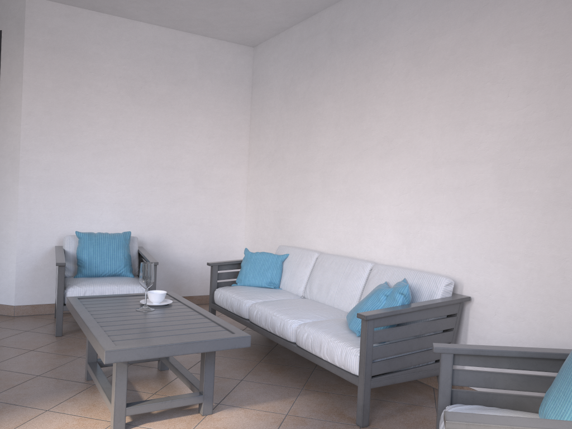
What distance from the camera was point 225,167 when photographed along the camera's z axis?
5508 millimetres

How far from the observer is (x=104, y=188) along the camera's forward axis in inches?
191

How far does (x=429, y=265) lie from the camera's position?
328 centimetres

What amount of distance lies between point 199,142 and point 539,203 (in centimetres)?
361

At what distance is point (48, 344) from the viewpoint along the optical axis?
3.73 meters

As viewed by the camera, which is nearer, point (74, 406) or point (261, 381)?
point (74, 406)

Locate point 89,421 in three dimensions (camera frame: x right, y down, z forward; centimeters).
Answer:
(-99, 105, 251)

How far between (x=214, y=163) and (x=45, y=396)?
124 inches

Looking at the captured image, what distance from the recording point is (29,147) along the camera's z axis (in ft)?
14.8

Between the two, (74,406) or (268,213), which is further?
(268,213)

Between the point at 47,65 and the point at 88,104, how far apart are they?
0.48m

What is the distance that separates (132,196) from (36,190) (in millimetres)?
875

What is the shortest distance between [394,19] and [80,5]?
9.63 feet

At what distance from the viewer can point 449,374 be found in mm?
2005

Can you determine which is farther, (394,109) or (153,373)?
(394,109)

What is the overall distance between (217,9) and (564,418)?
4201mm

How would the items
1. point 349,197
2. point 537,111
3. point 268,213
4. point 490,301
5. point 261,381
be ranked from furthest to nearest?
point 268,213
point 349,197
point 261,381
point 490,301
point 537,111

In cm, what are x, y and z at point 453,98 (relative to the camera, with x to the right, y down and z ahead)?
(107, -74, 316)

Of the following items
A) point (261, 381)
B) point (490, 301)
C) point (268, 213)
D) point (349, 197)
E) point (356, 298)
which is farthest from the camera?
point (268, 213)

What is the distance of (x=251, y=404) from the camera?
2819mm

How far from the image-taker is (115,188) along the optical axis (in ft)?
16.1

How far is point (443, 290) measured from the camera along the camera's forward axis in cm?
293

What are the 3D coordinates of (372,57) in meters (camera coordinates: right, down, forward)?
(0.67, -1.22, 3.85)
